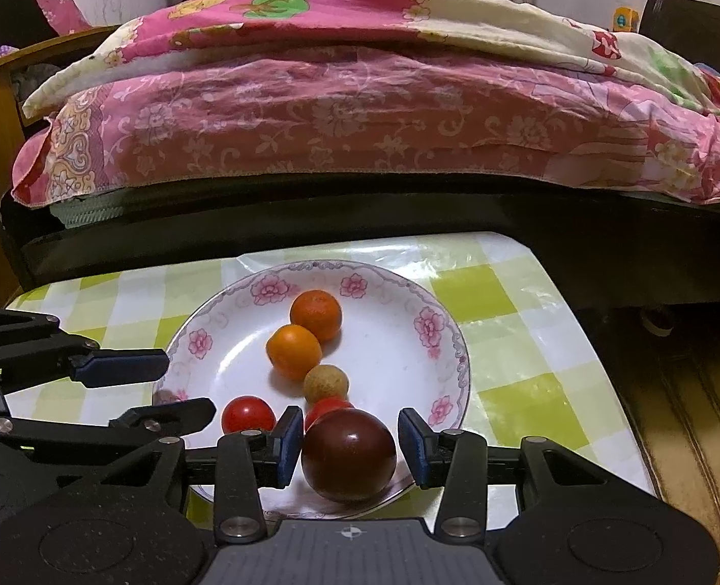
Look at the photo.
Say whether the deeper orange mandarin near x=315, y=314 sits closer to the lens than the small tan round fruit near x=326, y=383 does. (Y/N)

N

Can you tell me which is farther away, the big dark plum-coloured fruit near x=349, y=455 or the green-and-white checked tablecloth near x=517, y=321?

the green-and-white checked tablecloth

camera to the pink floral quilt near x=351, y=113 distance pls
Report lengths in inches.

11.0 in

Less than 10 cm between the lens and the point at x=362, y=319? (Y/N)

N

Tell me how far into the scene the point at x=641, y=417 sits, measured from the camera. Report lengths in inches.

18.4 in

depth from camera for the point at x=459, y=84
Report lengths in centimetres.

26.9 cm

